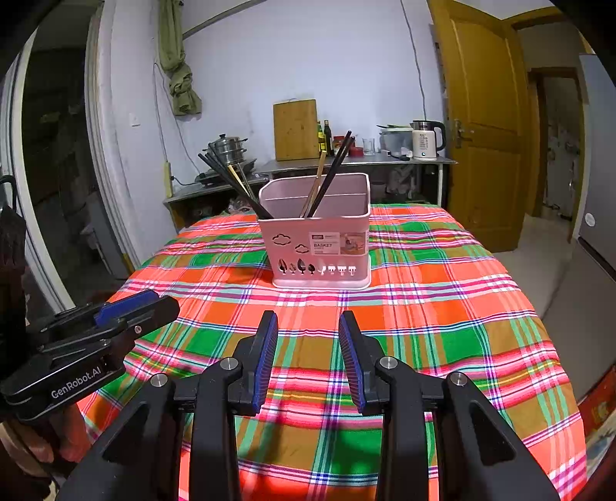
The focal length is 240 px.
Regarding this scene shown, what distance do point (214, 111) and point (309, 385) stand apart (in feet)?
6.25

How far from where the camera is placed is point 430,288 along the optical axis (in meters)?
0.29

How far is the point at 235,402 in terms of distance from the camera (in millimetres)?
63

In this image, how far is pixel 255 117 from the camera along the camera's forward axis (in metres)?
1.49

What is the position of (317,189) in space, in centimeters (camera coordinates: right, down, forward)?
(1.3, -8.1, 27.1)

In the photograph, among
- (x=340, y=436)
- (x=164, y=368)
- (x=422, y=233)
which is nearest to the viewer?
(x=340, y=436)

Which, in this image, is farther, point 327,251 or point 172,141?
point 172,141

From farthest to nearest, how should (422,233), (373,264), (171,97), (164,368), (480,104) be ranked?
1. (171,97)
2. (480,104)
3. (422,233)
4. (373,264)
5. (164,368)

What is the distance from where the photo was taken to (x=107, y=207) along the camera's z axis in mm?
1047

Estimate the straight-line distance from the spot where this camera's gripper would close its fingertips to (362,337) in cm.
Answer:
4.1

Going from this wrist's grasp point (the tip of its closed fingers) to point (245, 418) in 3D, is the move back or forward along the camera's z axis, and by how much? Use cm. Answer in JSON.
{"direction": "forward", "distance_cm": 4.9}

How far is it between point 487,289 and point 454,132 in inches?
52.57

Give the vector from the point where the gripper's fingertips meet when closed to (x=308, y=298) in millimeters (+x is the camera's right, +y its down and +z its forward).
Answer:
(3, 18, 187)

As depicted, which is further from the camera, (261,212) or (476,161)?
(476,161)

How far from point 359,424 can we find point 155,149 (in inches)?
65.59

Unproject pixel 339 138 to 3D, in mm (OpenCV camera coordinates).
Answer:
(231, -836, 1499)

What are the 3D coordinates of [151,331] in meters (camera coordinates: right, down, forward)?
(-0.098, 0.046, 0.122)

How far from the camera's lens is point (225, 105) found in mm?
1436

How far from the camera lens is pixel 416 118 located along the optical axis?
1378mm

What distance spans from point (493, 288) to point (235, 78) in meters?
1.92

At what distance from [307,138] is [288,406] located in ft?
5.31

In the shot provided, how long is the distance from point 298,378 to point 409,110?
181.4cm

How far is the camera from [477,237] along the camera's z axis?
4.672 feet

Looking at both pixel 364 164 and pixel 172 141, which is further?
pixel 172 141

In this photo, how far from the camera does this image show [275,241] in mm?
314

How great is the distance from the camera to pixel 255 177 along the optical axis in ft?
4.29

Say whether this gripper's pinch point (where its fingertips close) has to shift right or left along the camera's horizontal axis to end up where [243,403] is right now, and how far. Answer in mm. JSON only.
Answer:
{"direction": "left", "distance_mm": 21}
